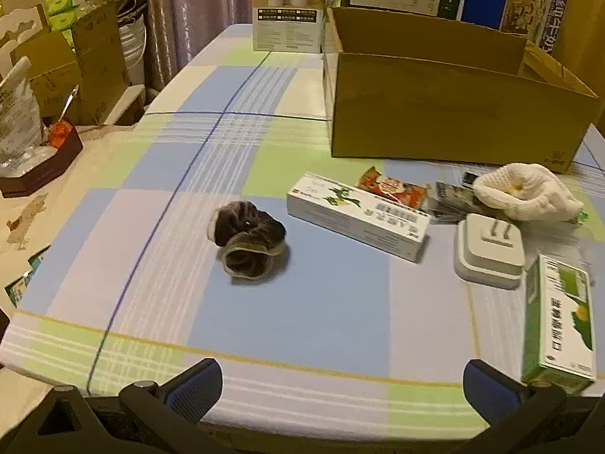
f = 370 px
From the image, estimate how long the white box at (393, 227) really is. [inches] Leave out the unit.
5.0
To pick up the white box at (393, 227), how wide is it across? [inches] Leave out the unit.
1.8
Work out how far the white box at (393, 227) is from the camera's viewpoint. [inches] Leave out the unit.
12.2
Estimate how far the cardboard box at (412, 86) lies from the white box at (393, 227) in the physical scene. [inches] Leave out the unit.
6.1
